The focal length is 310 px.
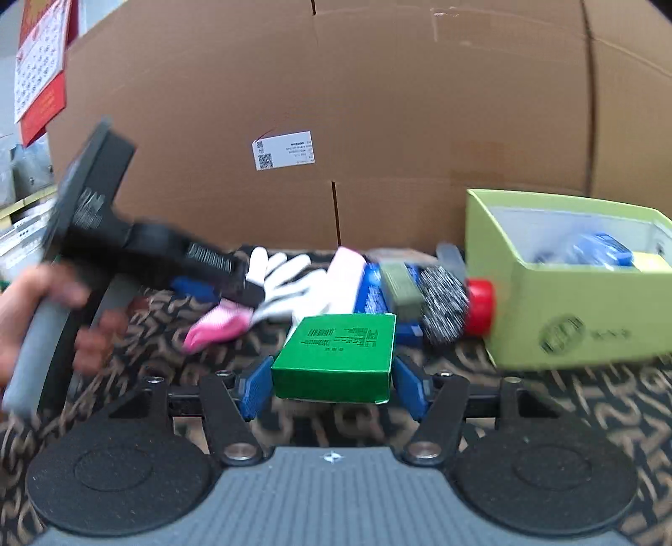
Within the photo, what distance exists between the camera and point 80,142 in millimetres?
412

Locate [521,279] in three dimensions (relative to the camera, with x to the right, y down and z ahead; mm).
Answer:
(112, -3, 160)

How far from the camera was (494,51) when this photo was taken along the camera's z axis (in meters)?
0.238

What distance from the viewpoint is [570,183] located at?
0.951 ft

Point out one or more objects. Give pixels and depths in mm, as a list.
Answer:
- grey block (399, 285): 237 mm
- light green open box (576, 290): 152 mm
- red cap (480, 308): 211 mm

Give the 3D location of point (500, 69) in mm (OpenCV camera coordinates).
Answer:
(187, -238, 247)

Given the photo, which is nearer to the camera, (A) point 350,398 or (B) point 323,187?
(A) point 350,398

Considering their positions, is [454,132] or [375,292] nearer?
[375,292]

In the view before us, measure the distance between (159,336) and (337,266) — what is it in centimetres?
18.9

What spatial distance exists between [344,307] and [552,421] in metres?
0.203

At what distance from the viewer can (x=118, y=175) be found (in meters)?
0.149

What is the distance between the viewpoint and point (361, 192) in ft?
1.200

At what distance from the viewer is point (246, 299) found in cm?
22.8

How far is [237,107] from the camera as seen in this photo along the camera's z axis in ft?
1.111

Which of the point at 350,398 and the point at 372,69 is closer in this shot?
the point at 350,398

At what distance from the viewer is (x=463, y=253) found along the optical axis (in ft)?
1.177

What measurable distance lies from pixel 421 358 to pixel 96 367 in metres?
0.225

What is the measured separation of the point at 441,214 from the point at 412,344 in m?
0.196
